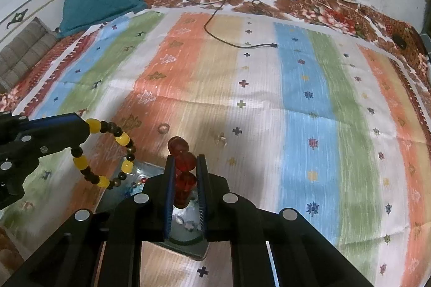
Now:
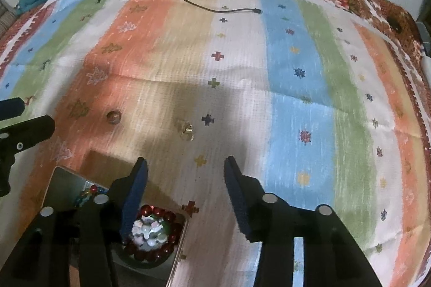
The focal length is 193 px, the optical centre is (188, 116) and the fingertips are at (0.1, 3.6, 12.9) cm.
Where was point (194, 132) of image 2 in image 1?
[226, 140]
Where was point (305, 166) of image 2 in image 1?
[313, 167]
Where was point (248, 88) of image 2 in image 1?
[267, 107]
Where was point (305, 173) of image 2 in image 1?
[314, 172]
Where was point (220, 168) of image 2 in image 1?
[246, 168]
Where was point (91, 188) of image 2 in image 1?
[142, 180]
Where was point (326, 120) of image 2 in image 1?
[331, 131]
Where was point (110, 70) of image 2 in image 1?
[158, 93]
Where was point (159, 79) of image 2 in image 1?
[198, 101]
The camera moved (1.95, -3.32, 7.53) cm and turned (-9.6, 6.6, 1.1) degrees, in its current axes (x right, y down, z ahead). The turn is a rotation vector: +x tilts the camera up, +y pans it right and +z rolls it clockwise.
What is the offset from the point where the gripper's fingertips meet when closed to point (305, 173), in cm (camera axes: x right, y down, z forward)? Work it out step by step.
In image 1: (314, 172)
Lens distortion: noticeable, but triangulation still works here
With the camera's turn undone = (314, 172) rotated by (9.6, -6.6, -1.1) degrees = (282, 134)
Parallax in y = 134 − 173 = -39 px
Pixels from centre = 134 − 116 = 18 px
Depth = (focal length × move down − pixels from centre × move ahead) / parallax = (193 × (-3.32) − 18 × 7.53) / (-39) = (-640.76 − 135.54) / (-39) = -776.3 / (-39) = 19.9 cm
Right of the camera ≈ 14.5 cm
Down from the camera ≈ 7.0 cm
From the fingertips = (right, down, depth) − fingertips = (14.5, 7.0, 19.9) − (0.1, 3.6, 12.9) = (14.4, 3.4, 7.0) cm
Would the fingertips close on that exact spot? no
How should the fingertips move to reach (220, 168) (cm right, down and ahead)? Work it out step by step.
In image 1: (246, 168)
Lens distortion: small
With the camera's turn undone = (246, 168) rotated by (9.6, -6.6, -1.1) degrees = (222, 133)
Parallax in y = 133 − 168 = -35 px
Pixels from centre = 133 − 116 = 17 px
Depth = (focal length × move down − pixels from centre × move ahead) / parallax = (193 × (-3.32) − 17 × 7.53) / (-35) = (-640.76 − 128.01) / (-35) = -768.77 / (-35) = 22.0 cm
Right of the camera ≈ 3.8 cm
Down from the camera ≈ 6.2 cm
From the fingertips = (right, down, depth) − fingertips = (3.8, 6.2, 22.0) − (0.1, 3.6, 12.9) = (3.7, 2.6, 9.1) cm
Would the fingertips close on that exact spot? no
